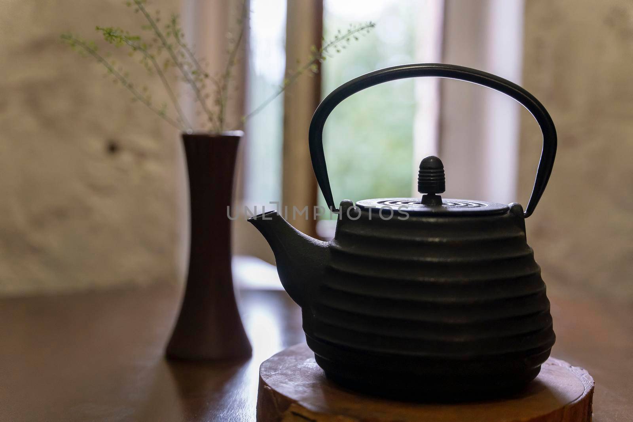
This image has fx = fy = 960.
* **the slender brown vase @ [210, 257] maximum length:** 169 mm.
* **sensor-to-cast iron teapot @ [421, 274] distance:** 517 mm.
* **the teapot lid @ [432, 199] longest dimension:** 88 mm.
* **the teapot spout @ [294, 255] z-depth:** 570 mm.
